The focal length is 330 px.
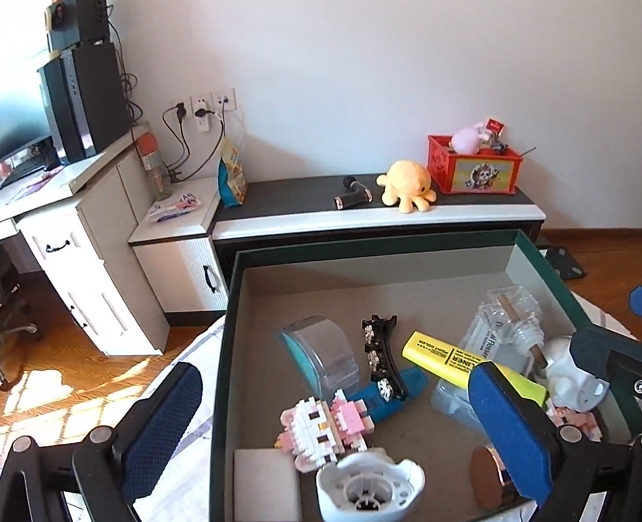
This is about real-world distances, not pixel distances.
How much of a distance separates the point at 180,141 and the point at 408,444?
4.139 feet

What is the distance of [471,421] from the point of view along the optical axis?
7.45 inches

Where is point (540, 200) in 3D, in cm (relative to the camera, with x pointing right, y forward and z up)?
(113.6, 140.0, 32.5)

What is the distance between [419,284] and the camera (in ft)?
1.033

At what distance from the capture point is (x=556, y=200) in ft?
4.576

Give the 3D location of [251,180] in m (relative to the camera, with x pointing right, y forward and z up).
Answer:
(-0.283, 1.280, 0.325)

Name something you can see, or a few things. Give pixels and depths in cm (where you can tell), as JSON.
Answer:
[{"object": "white plug", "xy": [263, 492], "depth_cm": 15.6}, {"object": "black hair clip", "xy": [380, 352], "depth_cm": 23.1}, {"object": "white round holder", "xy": [366, 492], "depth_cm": 13.8}, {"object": "clear curved container", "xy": [324, 354]}, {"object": "box", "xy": [229, 346], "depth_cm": 21.7}]

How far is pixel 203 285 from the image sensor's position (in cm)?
109.6

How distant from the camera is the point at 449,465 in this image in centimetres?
17.6

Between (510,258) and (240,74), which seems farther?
(240,74)

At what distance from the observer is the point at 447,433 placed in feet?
0.639

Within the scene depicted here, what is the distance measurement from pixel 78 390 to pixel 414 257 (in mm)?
1364

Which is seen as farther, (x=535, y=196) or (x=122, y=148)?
(x=535, y=196)

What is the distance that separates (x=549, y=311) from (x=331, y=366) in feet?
0.693

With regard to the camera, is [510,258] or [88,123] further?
[88,123]

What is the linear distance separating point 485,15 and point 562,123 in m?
0.648

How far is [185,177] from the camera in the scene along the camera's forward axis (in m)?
1.219

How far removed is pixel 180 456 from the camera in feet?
0.626
